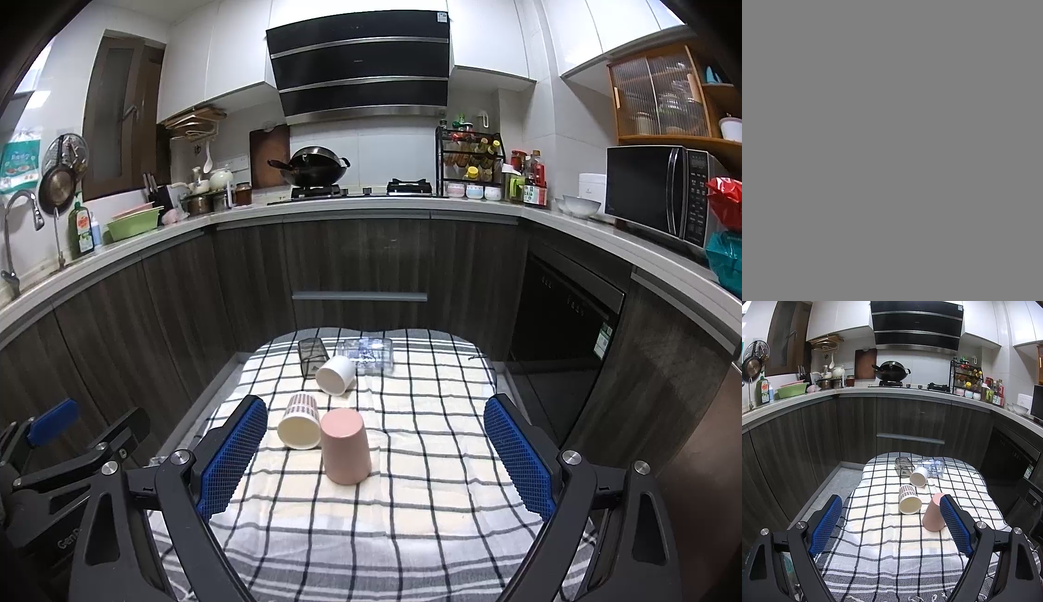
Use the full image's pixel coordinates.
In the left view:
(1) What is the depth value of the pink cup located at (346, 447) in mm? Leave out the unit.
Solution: 346
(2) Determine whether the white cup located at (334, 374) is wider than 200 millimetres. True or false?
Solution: false
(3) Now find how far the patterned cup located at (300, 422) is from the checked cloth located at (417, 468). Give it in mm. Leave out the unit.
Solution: 199
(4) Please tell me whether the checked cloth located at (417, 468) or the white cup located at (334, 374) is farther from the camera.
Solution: white cup
